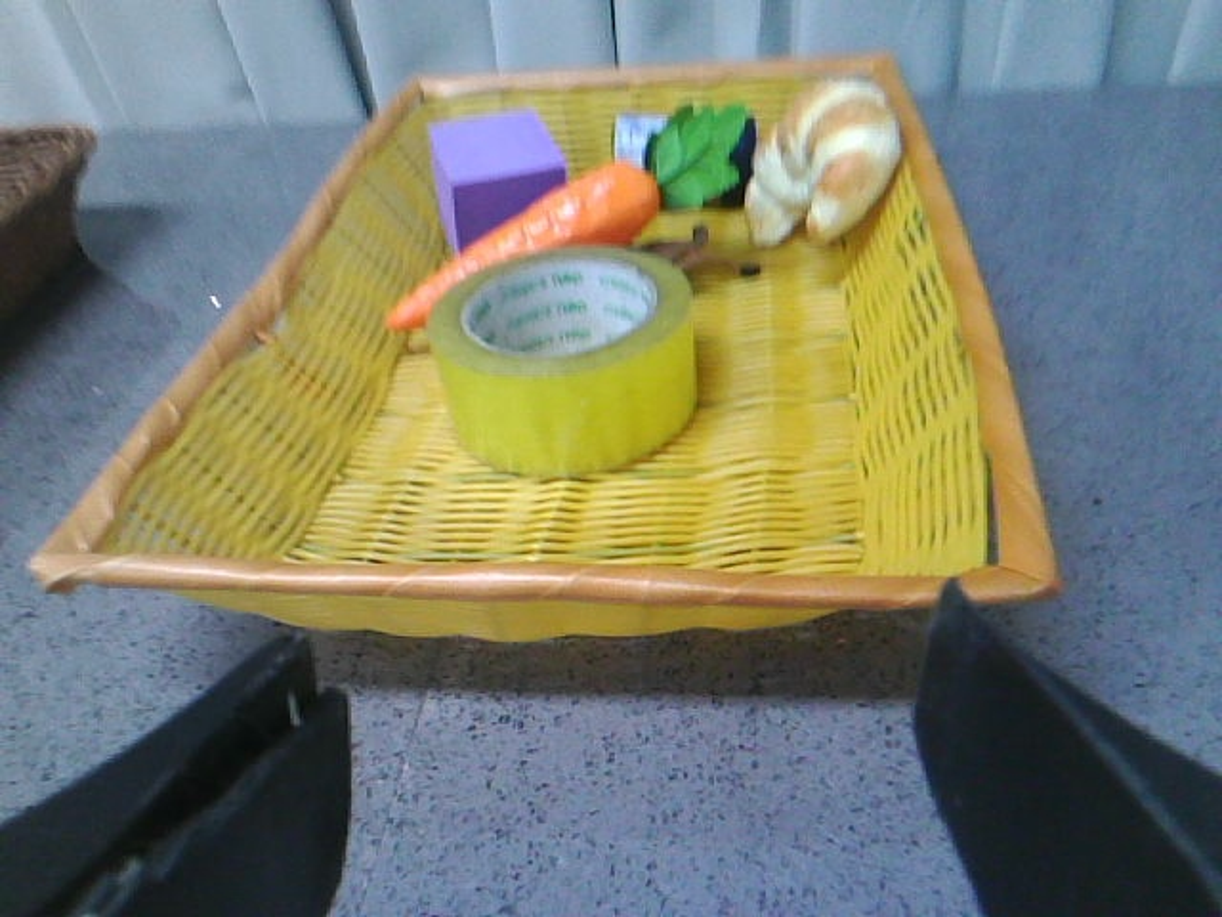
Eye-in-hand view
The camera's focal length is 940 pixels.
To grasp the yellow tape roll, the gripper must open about 10.0 centimeters.
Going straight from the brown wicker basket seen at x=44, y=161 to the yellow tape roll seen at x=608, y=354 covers 37.7 centimeters.
